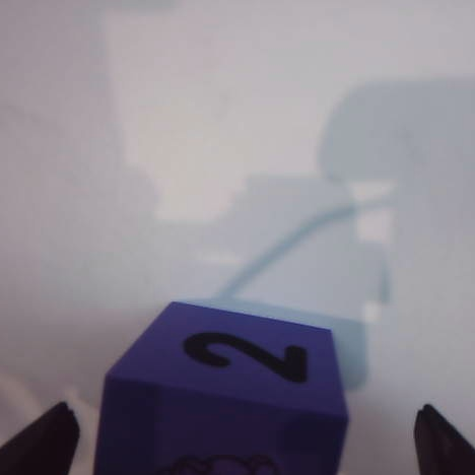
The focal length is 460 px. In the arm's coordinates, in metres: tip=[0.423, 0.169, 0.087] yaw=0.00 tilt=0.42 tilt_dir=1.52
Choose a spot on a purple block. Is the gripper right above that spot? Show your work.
Purple block: pixel (224, 406)
Where the gripper would land: (246, 421)
Gap right in the picture ~ -0.005 m
Gap up in the picture ~ 0.004 m
Picture right, in the arm's axes = (cos(yaw), sin(yaw)) = (cos(0.00), sin(0.00)) = (1.000, 0.000)
Picture up, in the arm's axes = (-sin(yaw), cos(yaw)) = (0.000, 1.000)
Move = gap right * picture right + gap up * picture up = -0.005 * (1.000, 0.000) + 0.004 * (0.000, 1.000) = (-0.005, 0.004) m
New position = tip + move = (0.423, 0.169) + (-0.005, 0.004) = (0.418, 0.173) m
Distance to move = sqrt((-0.005)**2 + 0.004**2) = 0.006 m
Lined up (within 0.02 m)? 0.006 < 0.02, so yes
